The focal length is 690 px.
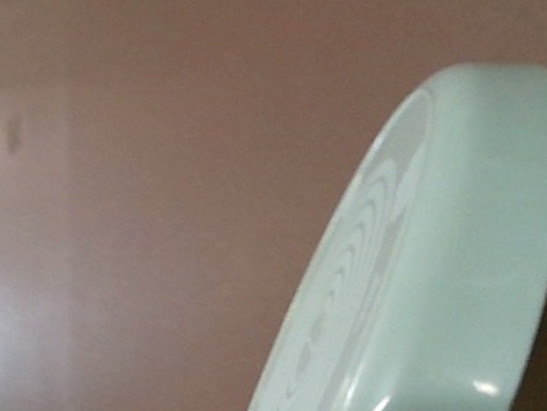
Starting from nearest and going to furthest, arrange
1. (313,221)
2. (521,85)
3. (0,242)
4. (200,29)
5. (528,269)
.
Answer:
(528,269), (521,85), (313,221), (200,29), (0,242)

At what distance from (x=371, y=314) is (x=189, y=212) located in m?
0.265

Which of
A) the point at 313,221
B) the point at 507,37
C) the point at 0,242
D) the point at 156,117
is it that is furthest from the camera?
the point at 0,242

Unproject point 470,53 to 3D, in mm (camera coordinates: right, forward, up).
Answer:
(71, 254, 55)

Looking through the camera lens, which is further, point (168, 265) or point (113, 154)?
point (113, 154)

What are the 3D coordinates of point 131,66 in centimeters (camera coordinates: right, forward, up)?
(-8.8, 42.9, 8.6)

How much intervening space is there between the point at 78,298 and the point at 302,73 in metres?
0.235

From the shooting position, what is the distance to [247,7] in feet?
1.151

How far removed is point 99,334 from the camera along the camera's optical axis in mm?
431

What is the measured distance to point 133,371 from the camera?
400 millimetres

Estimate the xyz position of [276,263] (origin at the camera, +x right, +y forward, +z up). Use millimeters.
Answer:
(1, 319, -28)

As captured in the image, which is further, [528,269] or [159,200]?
[159,200]

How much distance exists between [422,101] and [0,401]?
0.492 metres

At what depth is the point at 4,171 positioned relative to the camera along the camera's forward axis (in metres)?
0.563

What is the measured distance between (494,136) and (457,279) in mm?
30

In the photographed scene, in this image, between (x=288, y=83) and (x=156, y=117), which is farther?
(x=156, y=117)

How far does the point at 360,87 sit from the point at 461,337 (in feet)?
0.659

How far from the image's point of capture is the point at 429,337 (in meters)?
0.105

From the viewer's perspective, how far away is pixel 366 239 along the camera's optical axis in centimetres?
16.7

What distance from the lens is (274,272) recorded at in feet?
1.049

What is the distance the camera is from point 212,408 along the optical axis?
1.128 ft

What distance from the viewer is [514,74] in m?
0.143

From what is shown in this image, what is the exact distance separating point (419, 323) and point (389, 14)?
0.669 feet
